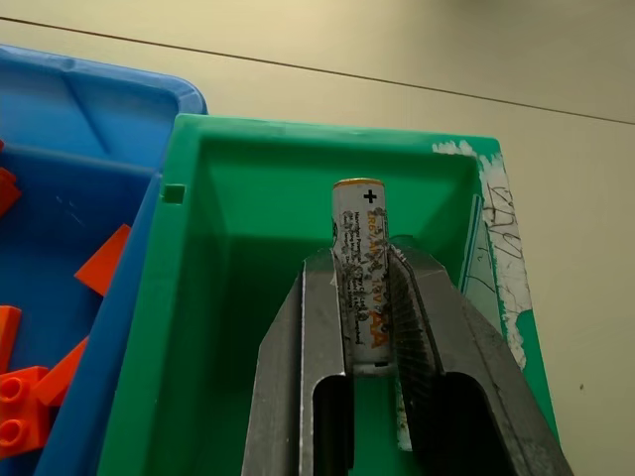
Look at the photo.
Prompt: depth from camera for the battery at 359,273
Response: 0.090 meters

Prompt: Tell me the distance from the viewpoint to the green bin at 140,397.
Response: 0.093 meters

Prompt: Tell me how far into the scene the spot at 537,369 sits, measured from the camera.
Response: 0.105 meters

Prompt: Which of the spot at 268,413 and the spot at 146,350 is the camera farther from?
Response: the spot at 146,350

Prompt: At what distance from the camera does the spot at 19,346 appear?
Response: 0.163 meters

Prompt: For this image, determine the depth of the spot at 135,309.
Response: 0.100 meters

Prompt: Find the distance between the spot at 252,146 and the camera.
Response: 0.132 meters

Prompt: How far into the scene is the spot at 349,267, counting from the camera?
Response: 0.091 meters

